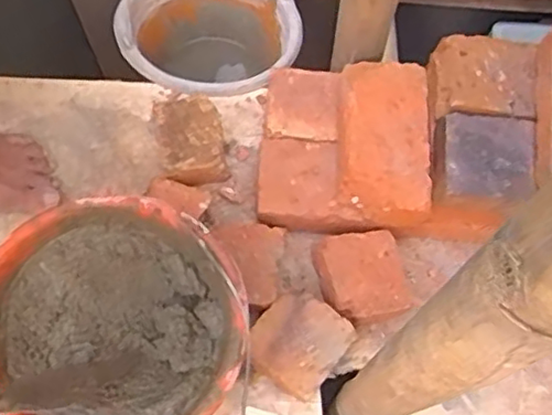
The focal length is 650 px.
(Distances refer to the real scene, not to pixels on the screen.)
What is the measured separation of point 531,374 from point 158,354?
45.1cm

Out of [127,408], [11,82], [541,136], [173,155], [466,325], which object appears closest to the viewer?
[466,325]

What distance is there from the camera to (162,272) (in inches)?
26.75

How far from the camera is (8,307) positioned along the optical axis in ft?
2.03

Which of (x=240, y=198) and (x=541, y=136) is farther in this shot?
(x=240, y=198)

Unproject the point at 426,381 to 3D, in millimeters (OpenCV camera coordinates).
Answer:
(92, 106, 395)

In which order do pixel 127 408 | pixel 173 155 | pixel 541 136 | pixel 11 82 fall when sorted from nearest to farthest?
pixel 127 408 < pixel 541 136 < pixel 173 155 < pixel 11 82

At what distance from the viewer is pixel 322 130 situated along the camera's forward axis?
0.81m

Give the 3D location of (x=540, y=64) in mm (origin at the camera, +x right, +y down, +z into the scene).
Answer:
(292, -157, 725)

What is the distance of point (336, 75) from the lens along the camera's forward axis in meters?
0.83

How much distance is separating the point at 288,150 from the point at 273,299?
0.610ft

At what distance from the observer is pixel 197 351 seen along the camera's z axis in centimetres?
63.9

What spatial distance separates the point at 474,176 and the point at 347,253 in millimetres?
165

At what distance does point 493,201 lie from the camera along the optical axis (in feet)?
2.32

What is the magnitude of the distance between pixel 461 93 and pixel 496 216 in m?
0.14

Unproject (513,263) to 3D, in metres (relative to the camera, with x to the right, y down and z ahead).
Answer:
(0.086, 0.020, 0.236)

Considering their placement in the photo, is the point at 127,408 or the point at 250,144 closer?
the point at 127,408

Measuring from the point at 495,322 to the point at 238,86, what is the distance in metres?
0.66

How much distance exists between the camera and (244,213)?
0.82 metres

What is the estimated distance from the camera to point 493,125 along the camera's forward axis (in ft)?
2.38

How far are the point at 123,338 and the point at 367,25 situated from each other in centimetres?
44.7

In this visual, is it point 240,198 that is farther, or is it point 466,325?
point 240,198

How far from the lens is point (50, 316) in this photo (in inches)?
24.90
